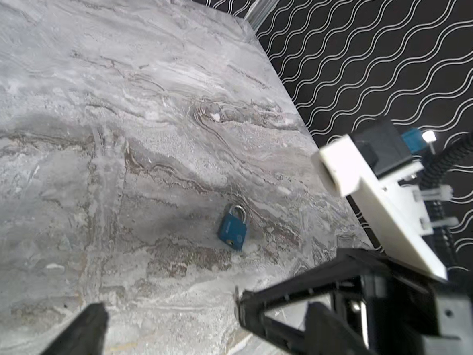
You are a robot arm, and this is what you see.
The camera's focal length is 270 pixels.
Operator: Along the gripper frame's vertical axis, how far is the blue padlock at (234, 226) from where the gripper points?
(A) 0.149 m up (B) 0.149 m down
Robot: B
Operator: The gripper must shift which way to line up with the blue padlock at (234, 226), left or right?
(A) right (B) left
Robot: A
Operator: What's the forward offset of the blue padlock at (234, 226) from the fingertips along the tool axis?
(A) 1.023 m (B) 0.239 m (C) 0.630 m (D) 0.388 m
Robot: B
